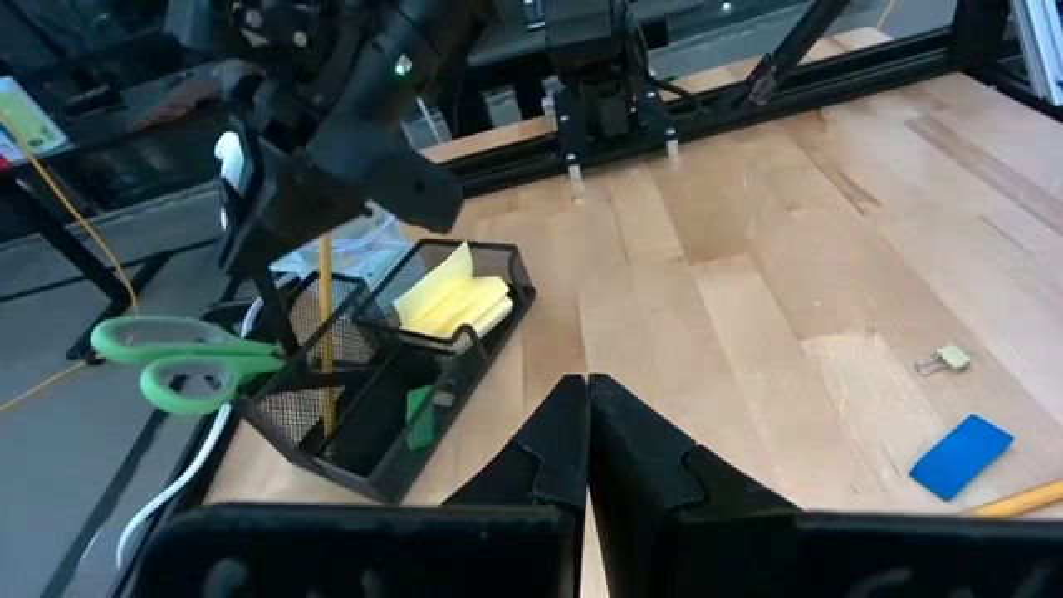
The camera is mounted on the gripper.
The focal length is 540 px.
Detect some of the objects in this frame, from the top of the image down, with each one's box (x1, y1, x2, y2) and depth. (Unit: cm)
black mesh desk organizer: [234, 241, 536, 503], 37.2 cm
yellow sticky note pad: [394, 243, 473, 329], 40.4 cm
yellow sticky note pad: [410, 276, 508, 337], 41.3 cm
green scissors: [91, 316, 286, 415], 28.6 cm
binder clip: [915, 344, 972, 375], 31.2 cm
green eraser: [405, 385, 435, 450], 35.2 cm
blue sticky note: [910, 415, 1013, 502], 27.0 cm

